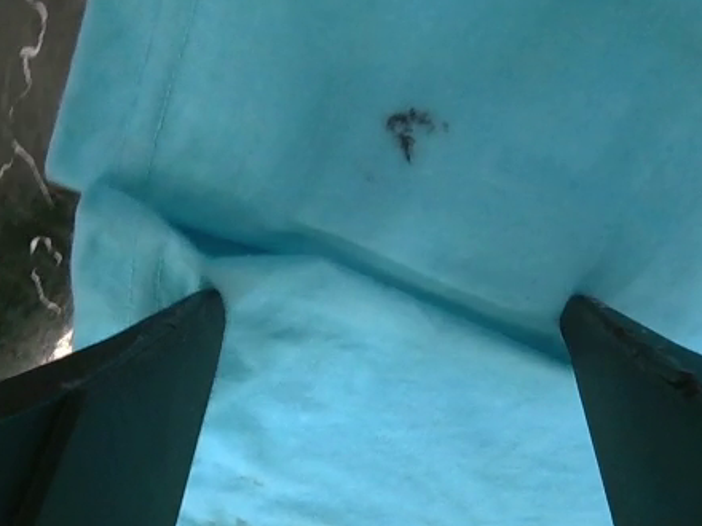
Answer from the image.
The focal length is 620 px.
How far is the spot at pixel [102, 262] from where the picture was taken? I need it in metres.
roughly 0.15 metres
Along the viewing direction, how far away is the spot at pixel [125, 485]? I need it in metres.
roughly 0.10 metres
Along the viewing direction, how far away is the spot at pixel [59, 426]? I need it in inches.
roughly 3 inches
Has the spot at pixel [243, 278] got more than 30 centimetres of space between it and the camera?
no
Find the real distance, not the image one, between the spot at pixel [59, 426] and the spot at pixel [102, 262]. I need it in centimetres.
roughly 7 centimetres
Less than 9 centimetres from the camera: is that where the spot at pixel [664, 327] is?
no
